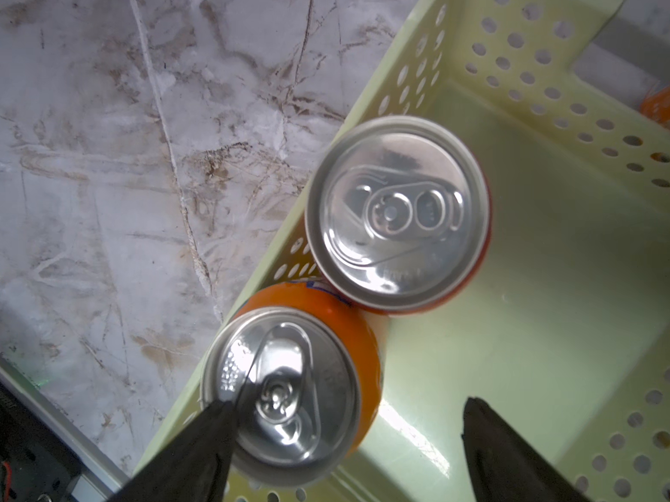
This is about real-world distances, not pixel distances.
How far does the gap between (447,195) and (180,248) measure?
22.2 centimetres

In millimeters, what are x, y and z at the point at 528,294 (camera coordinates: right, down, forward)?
(125, 26, 179)

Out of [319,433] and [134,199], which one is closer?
[319,433]

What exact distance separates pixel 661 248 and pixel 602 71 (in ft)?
0.351

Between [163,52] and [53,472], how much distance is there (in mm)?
339

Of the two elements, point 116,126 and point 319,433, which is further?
point 116,126

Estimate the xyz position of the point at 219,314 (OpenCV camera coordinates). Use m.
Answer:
(-0.089, 0.047, 0.232)

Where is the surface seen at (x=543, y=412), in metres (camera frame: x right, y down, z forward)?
(0.133, 0.096, 0.178)

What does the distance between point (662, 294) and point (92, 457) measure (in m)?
0.439

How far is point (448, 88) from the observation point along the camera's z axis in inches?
7.35

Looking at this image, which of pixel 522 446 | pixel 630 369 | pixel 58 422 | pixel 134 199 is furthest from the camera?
pixel 58 422

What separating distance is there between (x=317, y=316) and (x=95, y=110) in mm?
286

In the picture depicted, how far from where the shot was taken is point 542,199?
176mm

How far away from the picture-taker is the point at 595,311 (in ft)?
0.559

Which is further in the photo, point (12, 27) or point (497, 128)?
point (12, 27)

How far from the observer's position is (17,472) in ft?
0.865

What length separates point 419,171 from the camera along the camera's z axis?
0.275 feet

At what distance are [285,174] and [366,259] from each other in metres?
0.148

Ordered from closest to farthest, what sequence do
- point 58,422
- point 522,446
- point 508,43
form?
point 522,446 → point 508,43 → point 58,422

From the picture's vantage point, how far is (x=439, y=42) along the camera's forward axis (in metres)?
0.143

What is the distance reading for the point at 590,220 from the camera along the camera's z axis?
0.559 ft

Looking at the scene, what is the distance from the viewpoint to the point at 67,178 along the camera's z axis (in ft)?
0.863

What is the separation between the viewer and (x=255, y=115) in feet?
0.732
